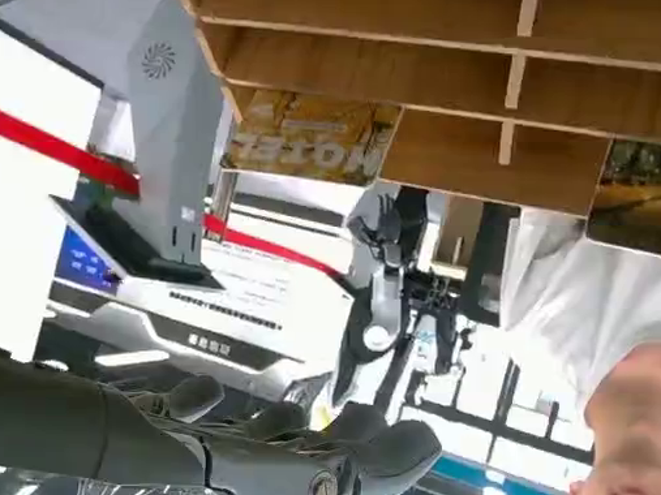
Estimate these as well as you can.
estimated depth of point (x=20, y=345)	3.340 m
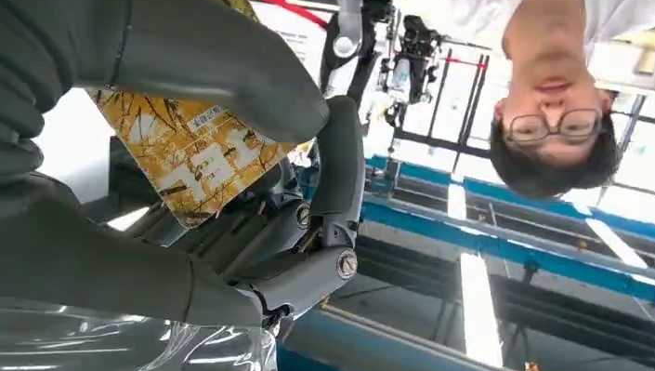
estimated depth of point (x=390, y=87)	4.205 m
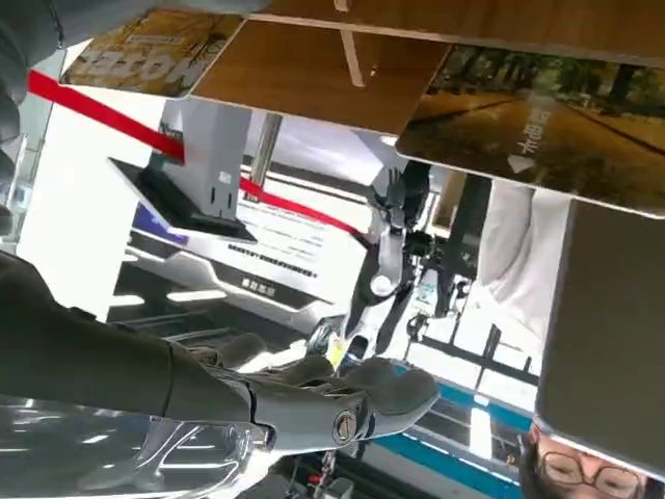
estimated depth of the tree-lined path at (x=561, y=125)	0.095 m
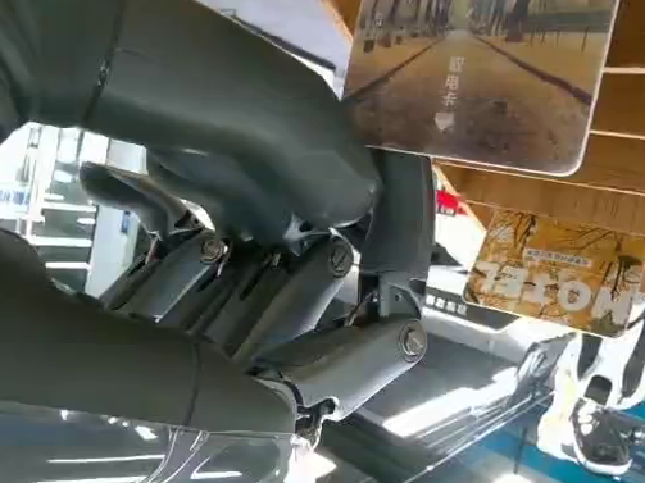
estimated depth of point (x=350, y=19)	0.135 m
